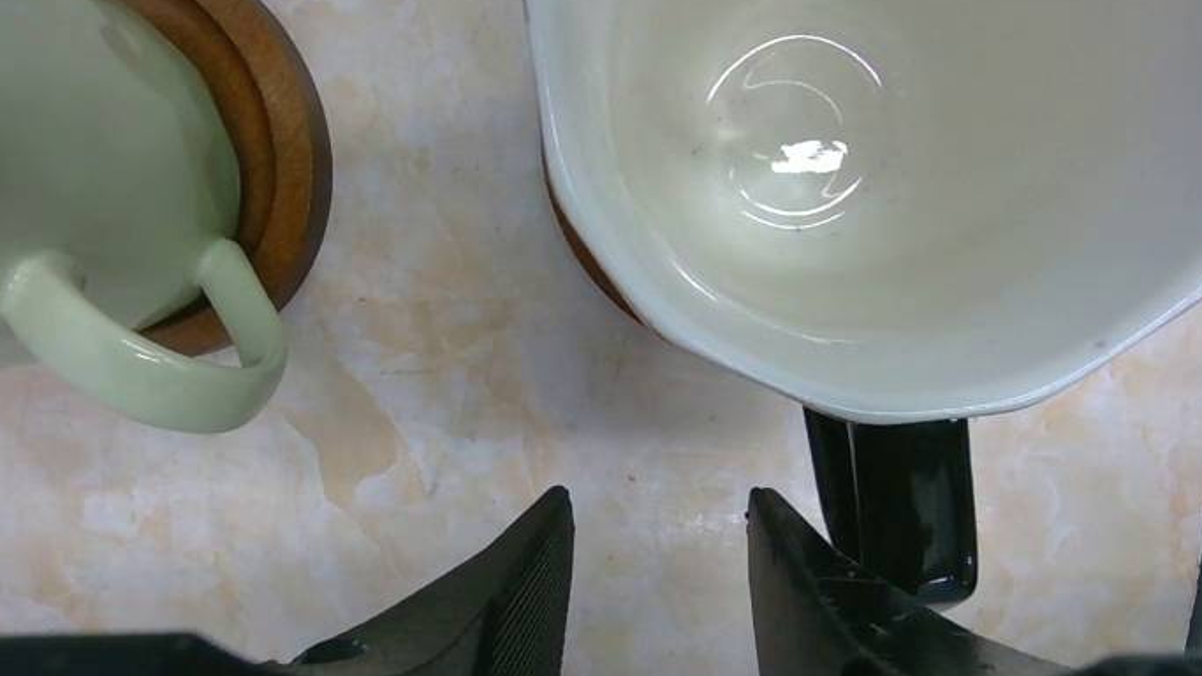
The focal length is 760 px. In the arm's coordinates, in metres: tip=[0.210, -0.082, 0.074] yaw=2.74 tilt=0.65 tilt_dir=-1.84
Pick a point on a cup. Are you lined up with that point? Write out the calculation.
Cup: at (69, 164)
Where the gripper would land, going straight down: (684, 428)
Offset right in the picture: about -0.101 m
Offset up in the picture: about 0.065 m
Picture right, in the arm's axes = (cos(yaw), sin(yaw)) = (cos(2.74), sin(2.74)) = (-0.920, 0.391)
Picture up, in the arm's axes = (-sin(yaw), cos(yaw)) = (-0.391, -0.920)
Move = offset right * picture right + offset up * picture up = -0.101 * (-0.920, 0.391) + 0.065 * (-0.391, -0.920) = (0.068, -0.099) m
Target = tip + move = (0.210, -0.082) + (0.068, -0.099) = (0.278, -0.181) m
Length of the move = sqrt(0.068^2 + (-0.099)^2) = 0.120 m
Lined up (within 0.02 m)? 0.120 >= 0.02, so no
